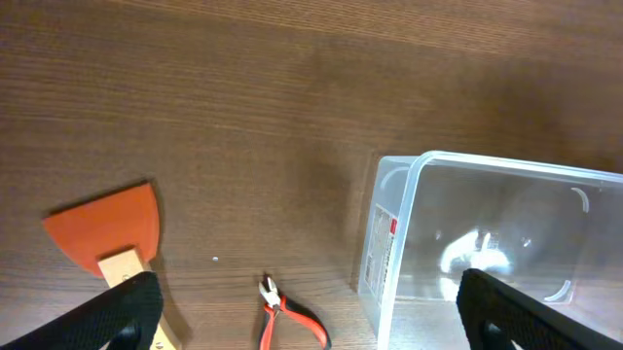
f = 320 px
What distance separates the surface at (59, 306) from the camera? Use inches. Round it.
12 inches.
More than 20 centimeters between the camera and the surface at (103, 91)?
Yes.
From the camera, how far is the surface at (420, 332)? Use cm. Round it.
37 centimeters.
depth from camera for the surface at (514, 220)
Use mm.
374 millimeters.
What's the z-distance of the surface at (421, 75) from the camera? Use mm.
331 millimeters.
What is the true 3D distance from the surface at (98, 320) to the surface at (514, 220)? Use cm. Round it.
42 centimeters.
